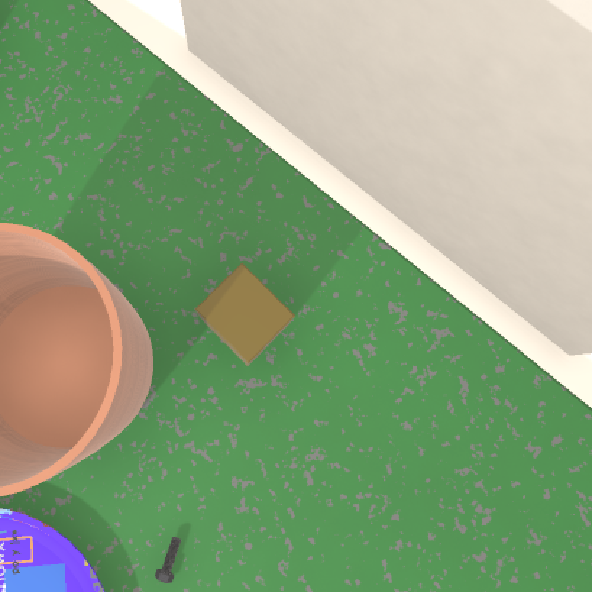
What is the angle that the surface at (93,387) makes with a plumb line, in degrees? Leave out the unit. 90
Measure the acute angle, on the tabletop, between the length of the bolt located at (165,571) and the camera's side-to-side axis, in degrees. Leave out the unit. 72
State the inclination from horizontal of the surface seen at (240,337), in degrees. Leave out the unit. 0
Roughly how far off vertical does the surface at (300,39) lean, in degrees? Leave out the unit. 0
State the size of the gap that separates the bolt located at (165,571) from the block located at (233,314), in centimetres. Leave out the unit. 9.0
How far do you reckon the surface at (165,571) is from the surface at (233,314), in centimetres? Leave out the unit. 13.1
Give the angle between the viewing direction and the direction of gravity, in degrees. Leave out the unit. 9
